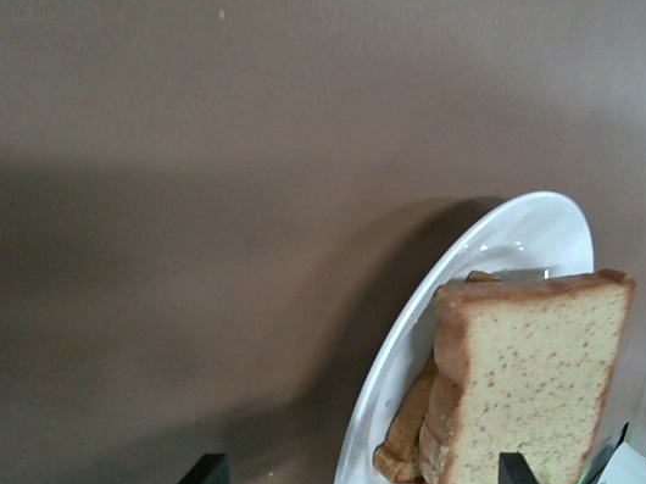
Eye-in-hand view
<question>To bring the bread at (x=524, y=352) and the gripper together by moving only the gripper, which way should it go in the camera view: right or left?</question>
<answer>right</answer>
<question>Where should a text box go to avoid covering the bread at (x=524, y=352), right or left?</question>
<answer>left</answer>
